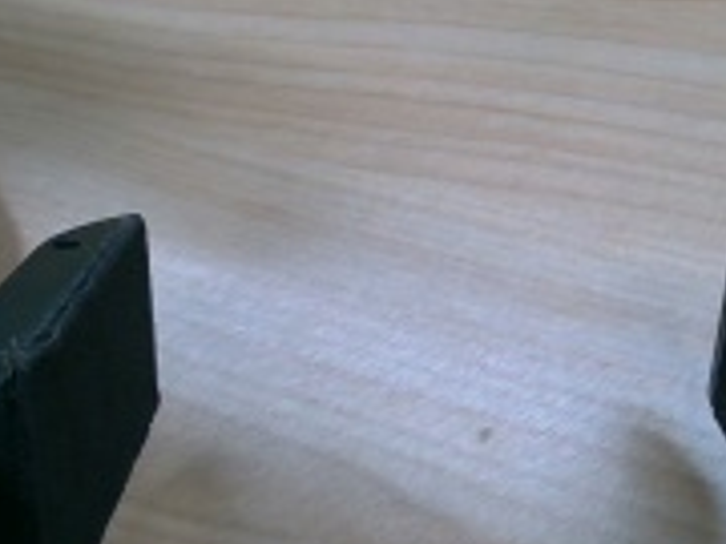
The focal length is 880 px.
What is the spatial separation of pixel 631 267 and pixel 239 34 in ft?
0.253

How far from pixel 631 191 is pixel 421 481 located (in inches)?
2.18

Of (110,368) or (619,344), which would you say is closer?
(110,368)

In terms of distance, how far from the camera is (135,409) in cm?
8.6

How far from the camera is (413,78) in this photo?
0.145 m

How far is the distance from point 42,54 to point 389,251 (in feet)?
0.239

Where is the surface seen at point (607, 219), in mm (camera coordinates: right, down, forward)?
(36, -8, 129)

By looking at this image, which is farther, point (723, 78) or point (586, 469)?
point (723, 78)

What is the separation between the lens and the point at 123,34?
15.3cm

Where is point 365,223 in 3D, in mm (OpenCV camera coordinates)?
(0, -7, 130)

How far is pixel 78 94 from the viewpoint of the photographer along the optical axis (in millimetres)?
146

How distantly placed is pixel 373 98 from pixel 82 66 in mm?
51

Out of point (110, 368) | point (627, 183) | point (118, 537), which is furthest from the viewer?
point (627, 183)

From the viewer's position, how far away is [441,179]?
0.440ft

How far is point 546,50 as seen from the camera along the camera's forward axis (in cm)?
14.8

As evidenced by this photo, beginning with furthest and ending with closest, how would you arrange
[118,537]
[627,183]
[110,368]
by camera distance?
[627,183] > [118,537] > [110,368]

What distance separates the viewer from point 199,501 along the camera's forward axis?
0.109 metres

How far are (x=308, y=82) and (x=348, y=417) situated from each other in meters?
0.060

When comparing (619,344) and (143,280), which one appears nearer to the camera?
(143,280)

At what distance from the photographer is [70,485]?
0.072 metres

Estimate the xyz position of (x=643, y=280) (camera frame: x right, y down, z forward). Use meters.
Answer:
(0.040, 0.001, 0.124)

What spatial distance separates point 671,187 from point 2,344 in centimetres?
10.0

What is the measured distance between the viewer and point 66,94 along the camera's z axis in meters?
0.146
